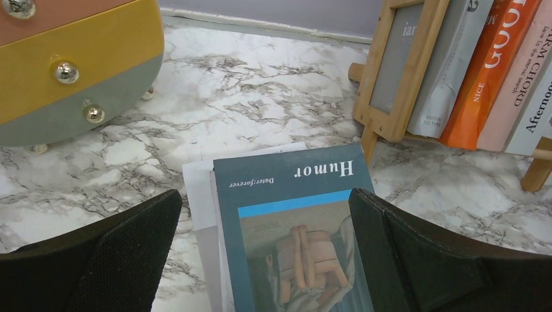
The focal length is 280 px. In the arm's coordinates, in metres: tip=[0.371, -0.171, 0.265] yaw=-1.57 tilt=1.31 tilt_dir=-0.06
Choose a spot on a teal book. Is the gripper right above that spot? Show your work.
Teal book: pixel (293, 188)
Going straight down, the gripper lands at: (238, 236)
Error right in the image ≈ 0.055 m
Error up in the image ≈ 0.050 m
Image right, in the arm's axes = (cos(yaw), sin(yaw)) = (cos(-1.57), sin(-1.57)) = (0.001, -1.000)
Image up, in the arm's axes = (-sin(yaw), cos(yaw)) = (1.000, 0.001)
Move = error right × image right + error up × image up = 0.055 × (0.001, -1.000) + 0.050 × (1.000, 0.001) = (0.050, -0.055) m
Target = tip + move = (0.371, -0.171) + (0.050, -0.055) = (0.421, -0.226) m
Length of the move = √(0.050² + (-0.055)²) = 0.074 m
Lined up (within 0.02 m)? 0.074 ≥ 0.02, so no
